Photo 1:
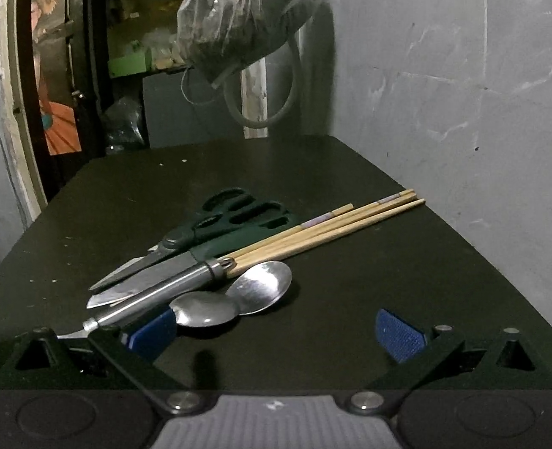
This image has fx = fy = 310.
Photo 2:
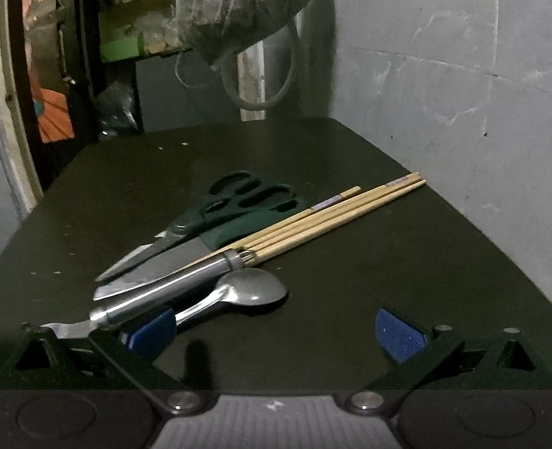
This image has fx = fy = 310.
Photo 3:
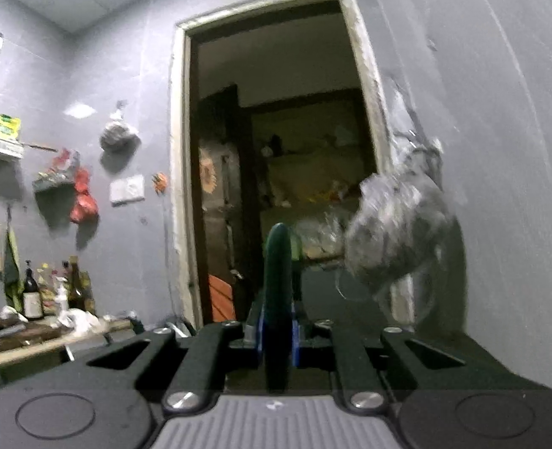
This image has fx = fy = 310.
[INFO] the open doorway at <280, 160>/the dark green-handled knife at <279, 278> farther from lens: open doorway
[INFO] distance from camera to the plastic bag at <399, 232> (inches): 24.2
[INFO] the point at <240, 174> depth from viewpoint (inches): 75.0
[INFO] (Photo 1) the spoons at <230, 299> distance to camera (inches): 7.6
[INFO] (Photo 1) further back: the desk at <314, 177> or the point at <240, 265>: desk at <314, 177>
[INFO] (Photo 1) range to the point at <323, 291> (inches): 8.4
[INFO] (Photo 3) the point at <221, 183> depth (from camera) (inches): 75.5
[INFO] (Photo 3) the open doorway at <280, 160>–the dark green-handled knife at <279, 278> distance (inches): 91.1
